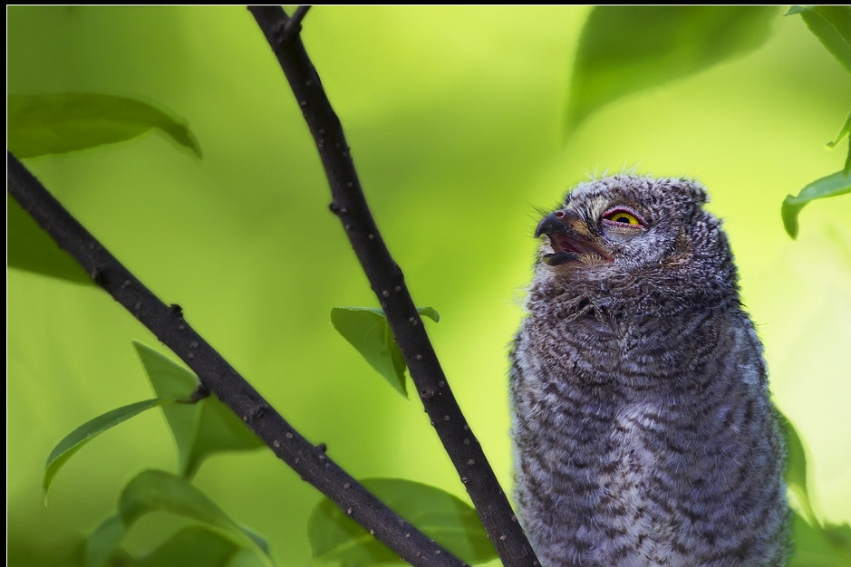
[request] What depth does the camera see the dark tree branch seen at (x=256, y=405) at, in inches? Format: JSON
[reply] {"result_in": 13.4}
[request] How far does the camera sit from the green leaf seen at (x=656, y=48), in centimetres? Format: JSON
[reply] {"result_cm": 36.3}
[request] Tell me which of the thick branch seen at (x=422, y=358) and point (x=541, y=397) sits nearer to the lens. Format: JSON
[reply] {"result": "thick branch seen at (x=422, y=358)"}
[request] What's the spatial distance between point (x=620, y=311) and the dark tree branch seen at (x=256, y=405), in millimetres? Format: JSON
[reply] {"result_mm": 150}
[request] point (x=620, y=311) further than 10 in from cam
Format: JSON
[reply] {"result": true}
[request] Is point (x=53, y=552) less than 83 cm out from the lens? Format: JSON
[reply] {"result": true}
